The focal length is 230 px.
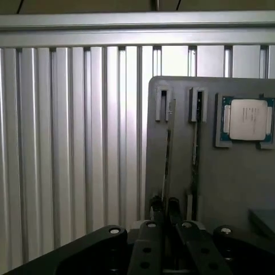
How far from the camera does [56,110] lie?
0.263 m

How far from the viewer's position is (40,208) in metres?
0.267

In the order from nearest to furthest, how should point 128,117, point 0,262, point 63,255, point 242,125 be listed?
point 63,255 → point 242,125 → point 128,117 → point 0,262

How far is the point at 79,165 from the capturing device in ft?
0.857

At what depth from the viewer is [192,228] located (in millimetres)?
104

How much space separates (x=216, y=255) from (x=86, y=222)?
214mm

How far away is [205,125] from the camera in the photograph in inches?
9.33

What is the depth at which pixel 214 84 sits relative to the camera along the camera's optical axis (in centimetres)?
23.6

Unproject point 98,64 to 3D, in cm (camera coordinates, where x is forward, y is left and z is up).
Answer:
(25.5, 4.4, 8.2)

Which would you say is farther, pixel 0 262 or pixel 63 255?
pixel 0 262

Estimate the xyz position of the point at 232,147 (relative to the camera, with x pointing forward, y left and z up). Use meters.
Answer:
(0.236, -0.101, -0.010)

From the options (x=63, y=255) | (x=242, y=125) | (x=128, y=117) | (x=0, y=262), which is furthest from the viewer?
(x=0, y=262)

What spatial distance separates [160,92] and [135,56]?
0.060m

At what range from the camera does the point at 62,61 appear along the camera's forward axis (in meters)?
0.258

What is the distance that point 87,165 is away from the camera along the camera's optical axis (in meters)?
0.262

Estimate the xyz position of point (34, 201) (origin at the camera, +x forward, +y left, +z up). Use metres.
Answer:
(0.267, 0.122, -0.075)

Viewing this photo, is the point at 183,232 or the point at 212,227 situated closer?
the point at 183,232

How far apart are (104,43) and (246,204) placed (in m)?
0.236

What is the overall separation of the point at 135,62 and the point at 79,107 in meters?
0.081

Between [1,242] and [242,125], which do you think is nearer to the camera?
[242,125]

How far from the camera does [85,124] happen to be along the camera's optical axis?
260 millimetres

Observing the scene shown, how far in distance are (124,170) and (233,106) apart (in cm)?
13.6

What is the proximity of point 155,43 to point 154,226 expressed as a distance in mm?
203
